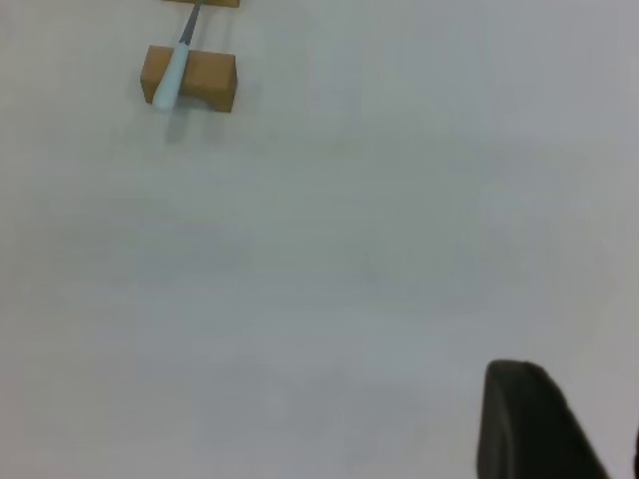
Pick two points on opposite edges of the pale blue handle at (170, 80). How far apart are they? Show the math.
Actual span ≈ 4.9 cm
Opposite edges: (161, 108), (183, 42)
Span in the image = √((183 − 161)² + (108 − 42)²) = 70 px
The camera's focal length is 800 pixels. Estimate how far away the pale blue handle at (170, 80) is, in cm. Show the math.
Distance from the camera = focal length × actual span ÷ span in the image = 800 × 4.9 ÷ 70 = 56.0 cm
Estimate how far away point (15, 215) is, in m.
0.531
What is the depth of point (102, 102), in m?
0.574
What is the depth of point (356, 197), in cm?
53.3
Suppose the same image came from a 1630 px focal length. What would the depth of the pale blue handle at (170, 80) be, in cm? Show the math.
Distance from the camera = focal length × actual span ÷ span in the image = 1630 × 4.9 ÷ 70 = 114.1 cm
